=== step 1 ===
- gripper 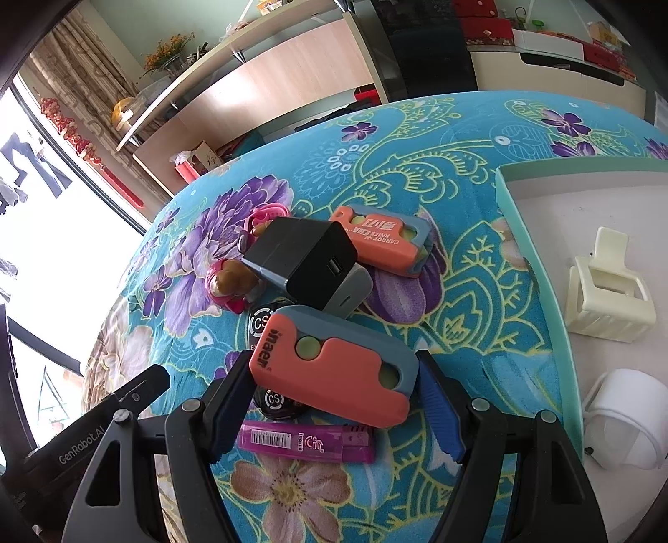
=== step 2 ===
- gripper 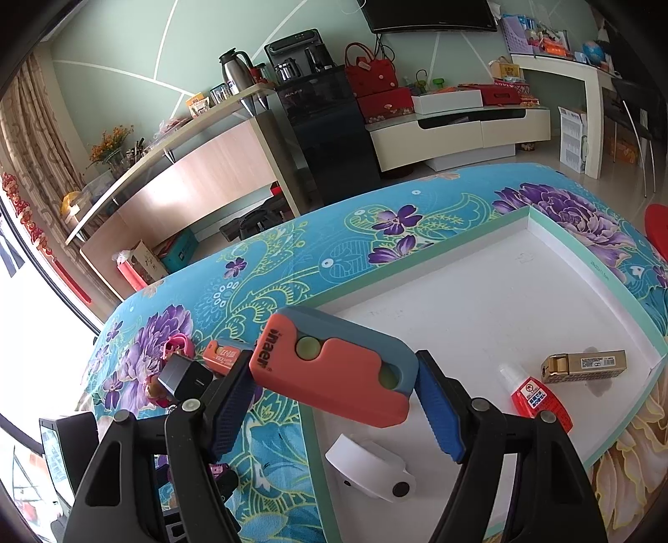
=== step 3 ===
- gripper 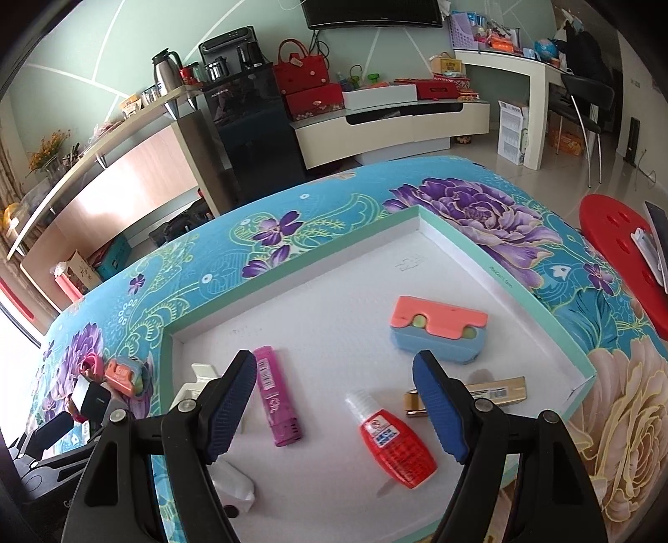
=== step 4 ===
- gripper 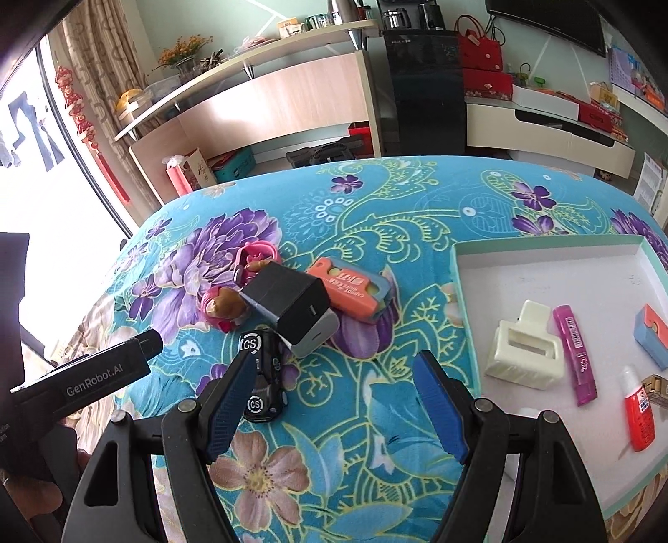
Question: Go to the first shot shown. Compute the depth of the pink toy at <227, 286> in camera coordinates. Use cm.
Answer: 15.7

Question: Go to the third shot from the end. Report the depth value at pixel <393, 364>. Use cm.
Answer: 10.1

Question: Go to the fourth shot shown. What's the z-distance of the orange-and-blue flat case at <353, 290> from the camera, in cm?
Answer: 19.3

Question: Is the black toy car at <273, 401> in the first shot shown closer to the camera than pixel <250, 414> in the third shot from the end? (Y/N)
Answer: Y

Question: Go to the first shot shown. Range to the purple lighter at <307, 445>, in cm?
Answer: 10.9

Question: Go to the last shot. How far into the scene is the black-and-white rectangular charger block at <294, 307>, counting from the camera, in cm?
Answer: 15.7

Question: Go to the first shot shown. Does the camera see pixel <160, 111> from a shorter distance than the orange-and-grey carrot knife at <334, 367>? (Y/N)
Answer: N

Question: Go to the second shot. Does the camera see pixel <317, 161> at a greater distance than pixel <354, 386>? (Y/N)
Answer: Y

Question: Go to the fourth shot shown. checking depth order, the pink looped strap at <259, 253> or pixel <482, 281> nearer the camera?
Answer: pixel <482, 281>

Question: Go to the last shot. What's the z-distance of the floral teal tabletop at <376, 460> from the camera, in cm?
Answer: 12.8

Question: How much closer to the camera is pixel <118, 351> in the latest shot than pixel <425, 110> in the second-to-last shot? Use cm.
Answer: 103.0

